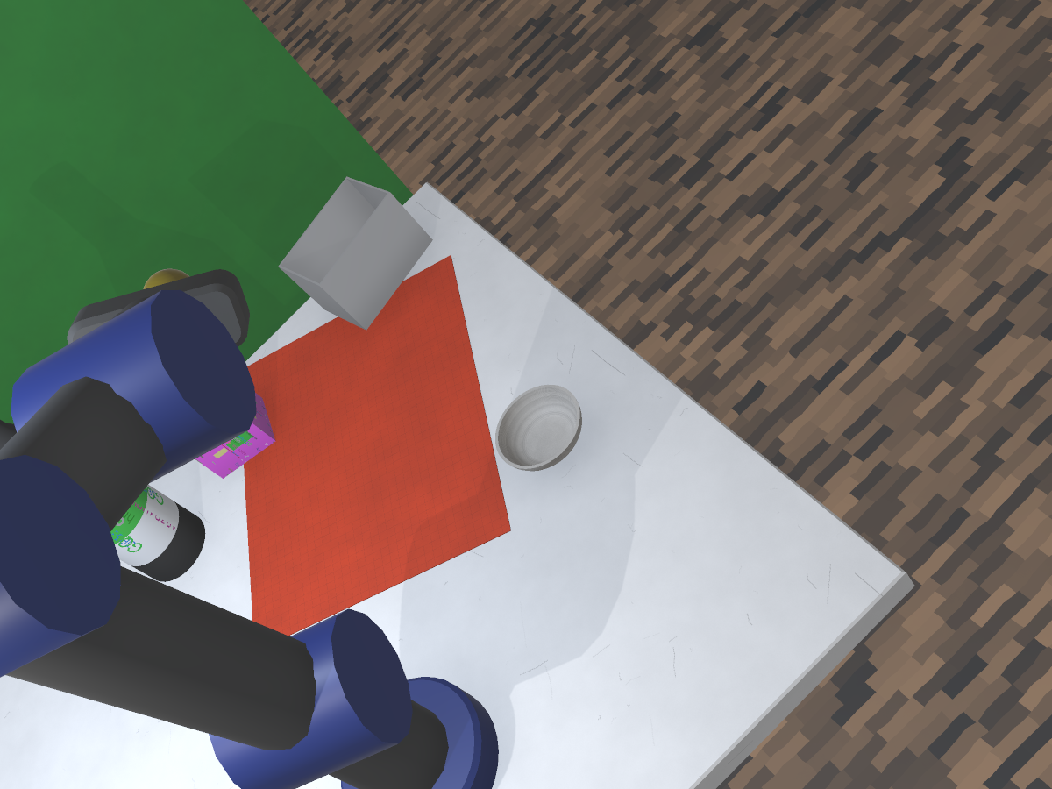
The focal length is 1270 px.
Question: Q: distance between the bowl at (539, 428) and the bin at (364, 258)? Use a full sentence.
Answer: Going straight from the bowl at (539, 428) to the bin at (364, 258) covers 1.0 feet.

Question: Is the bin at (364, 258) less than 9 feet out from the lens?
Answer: Yes.

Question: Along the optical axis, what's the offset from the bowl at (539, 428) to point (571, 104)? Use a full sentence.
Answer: The depth of point (571, 104) exceeds that of the bowl at (539, 428) by 3.9 feet.

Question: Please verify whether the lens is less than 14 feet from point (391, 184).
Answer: Yes.

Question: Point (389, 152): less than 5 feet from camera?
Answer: No.

